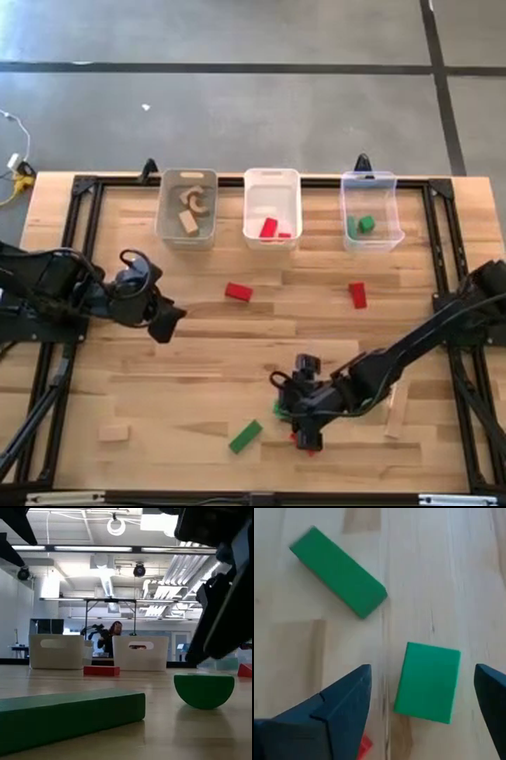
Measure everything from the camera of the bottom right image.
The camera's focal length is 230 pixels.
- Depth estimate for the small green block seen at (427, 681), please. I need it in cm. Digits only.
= 11.8
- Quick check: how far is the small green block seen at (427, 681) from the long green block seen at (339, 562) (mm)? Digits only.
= 99
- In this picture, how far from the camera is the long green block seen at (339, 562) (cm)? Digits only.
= 15.8
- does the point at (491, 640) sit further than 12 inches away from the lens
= no
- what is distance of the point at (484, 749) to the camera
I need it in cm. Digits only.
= 12.2
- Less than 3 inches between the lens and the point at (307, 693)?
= no
